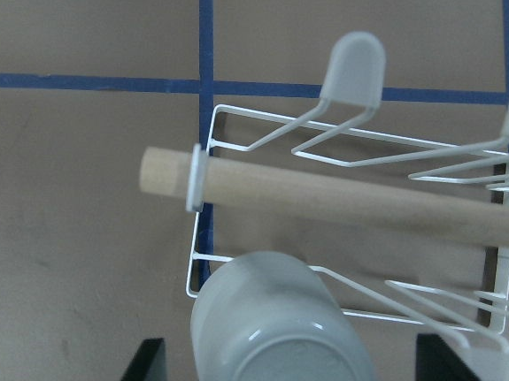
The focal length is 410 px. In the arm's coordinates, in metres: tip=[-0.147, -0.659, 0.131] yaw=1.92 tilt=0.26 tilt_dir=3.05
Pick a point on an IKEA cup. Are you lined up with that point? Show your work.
IKEA cup: pixel (277, 344)
Going straight down, the gripper lands at: (287, 345)
Error right in the image: about -0.008 m
Error up in the image: about 0.007 m
Image right, in the arm's axes = (cos(yaw), sin(yaw)) = (cos(1.92), sin(1.92)) = (-0.342, 0.940)
Image up, in the arm's axes = (-sin(yaw), cos(yaw)) = (-0.940, -0.342)
Move = error right * image right + error up * image up = -0.008 * (-0.342, 0.940) + 0.007 * (-0.940, -0.342) = (-0.004, -0.010) m
Goal = tip + move = (-0.147, -0.659) + (-0.004, -0.010) = (-0.151, -0.669) m
Length of the move = sqrt((-0.004)^2 + (-0.010)^2) = 0.011 m
Lined up (within 0.02 m)? 0.011 < 0.02, so yes
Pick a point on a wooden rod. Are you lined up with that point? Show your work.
Wooden rod: pixel (345, 197)
Going straight down, the gripper lands at: (287, 345)
Error right in the image: about 0.010 m
Error up in the image: about 0.052 m
Image right, in the arm's axes = (cos(yaw), sin(yaw)) = (cos(1.92), sin(1.92)) = (-0.342, 0.940)
Image up, in the arm's axes = (-sin(yaw), cos(yaw)) = (-0.940, -0.342)
Move = error right * image right + error up * image up = 0.010 * (-0.342, 0.940) + 0.052 * (-0.940, -0.342) = (-0.052, -0.008) m
Goal = tip + move = (-0.147, -0.659) + (-0.052, -0.008) = (-0.199, -0.667) m
Length of the move = sqrt((-0.052)^2 + (-0.008)^2) = 0.053 m
Lined up (within 0.02 m)? 0.053 >= 0.02, so no
